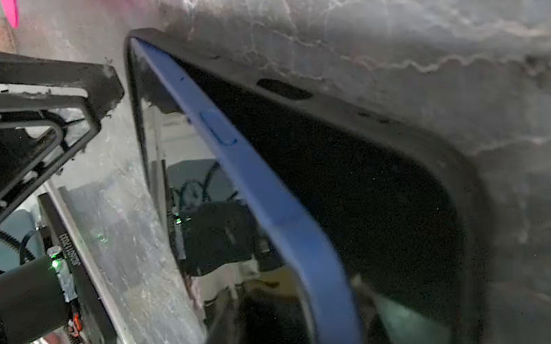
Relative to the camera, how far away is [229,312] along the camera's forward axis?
9.4 centimetres

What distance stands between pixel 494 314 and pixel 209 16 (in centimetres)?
10.8

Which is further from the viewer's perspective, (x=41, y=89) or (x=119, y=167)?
(x=119, y=167)

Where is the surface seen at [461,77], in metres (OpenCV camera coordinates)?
(0.034, -0.016, 0.081)

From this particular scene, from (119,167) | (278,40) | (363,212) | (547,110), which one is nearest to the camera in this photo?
(547,110)

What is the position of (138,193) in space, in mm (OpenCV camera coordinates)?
(-74, 8, 267)

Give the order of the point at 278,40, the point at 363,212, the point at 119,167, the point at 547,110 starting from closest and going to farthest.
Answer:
the point at 547,110 → the point at 363,212 → the point at 278,40 → the point at 119,167

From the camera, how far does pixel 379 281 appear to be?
98mm

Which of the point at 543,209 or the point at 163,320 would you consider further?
the point at 163,320

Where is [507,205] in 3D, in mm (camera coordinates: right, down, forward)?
(41, 5, 84)

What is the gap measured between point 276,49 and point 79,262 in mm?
397

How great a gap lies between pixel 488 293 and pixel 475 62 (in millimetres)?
42

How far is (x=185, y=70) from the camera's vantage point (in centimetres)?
13.8

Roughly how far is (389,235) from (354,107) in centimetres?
2.7

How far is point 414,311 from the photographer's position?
9.4 centimetres

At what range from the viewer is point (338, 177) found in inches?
3.88

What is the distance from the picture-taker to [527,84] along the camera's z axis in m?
0.07

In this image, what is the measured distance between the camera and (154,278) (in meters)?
0.29

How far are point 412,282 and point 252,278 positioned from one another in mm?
30

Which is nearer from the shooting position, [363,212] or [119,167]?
[363,212]

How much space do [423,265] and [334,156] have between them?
2.5 cm

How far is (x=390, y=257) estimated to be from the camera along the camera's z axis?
0.09 m

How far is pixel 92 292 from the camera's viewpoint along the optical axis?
43.7 centimetres
